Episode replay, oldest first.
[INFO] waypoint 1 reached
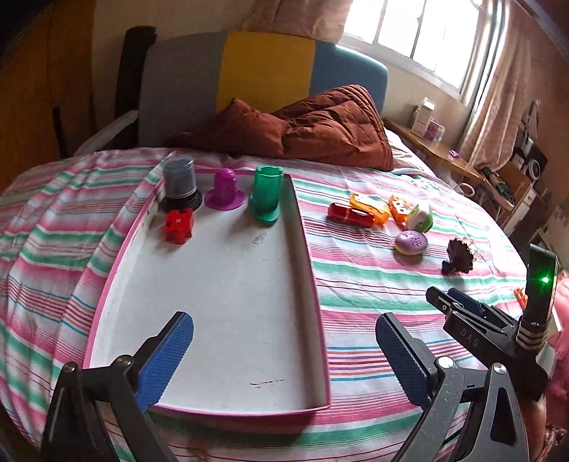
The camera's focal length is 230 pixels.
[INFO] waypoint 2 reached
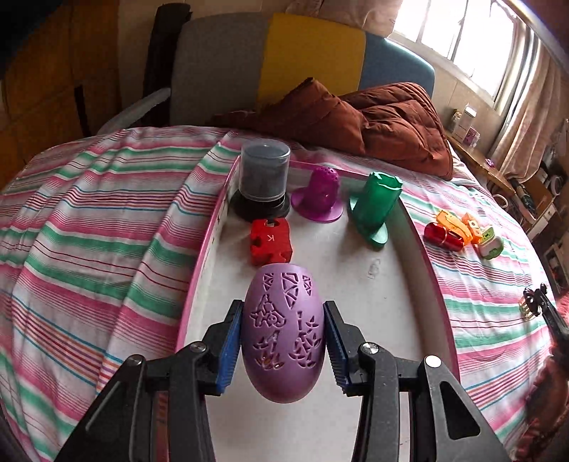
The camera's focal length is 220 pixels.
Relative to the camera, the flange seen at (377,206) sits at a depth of 0.197m.
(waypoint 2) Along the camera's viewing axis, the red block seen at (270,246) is 0.169m out.
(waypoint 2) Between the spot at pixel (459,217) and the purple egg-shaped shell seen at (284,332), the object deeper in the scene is the spot at pixel (459,217).
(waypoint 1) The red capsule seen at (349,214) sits 0.312m from the camera.
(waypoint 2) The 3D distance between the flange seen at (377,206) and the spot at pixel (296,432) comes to 0.202m.
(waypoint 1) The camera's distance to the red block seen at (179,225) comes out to 0.236m.
